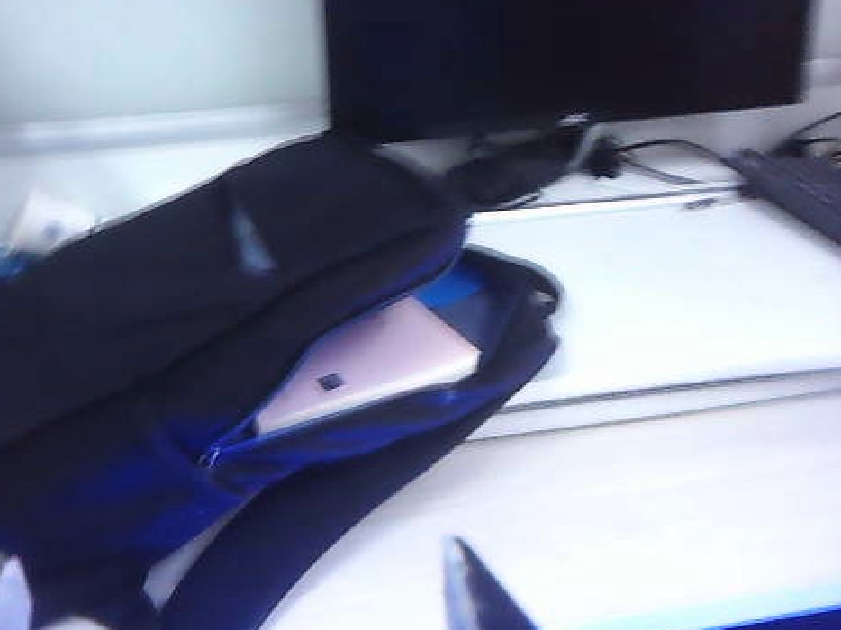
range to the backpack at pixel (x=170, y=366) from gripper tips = 407 mm
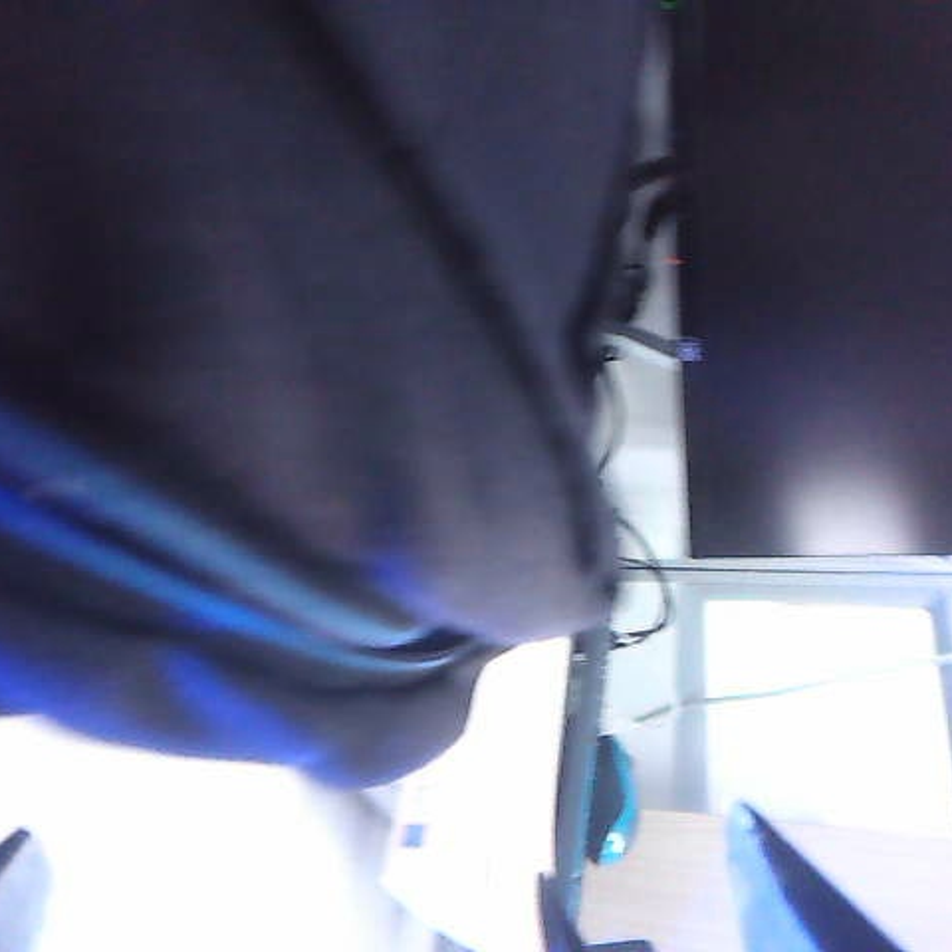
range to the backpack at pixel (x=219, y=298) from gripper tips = 57 mm
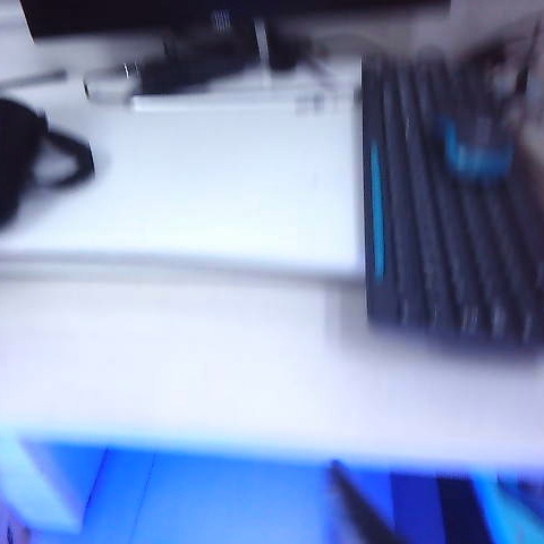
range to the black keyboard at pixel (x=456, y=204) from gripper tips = 393 mm
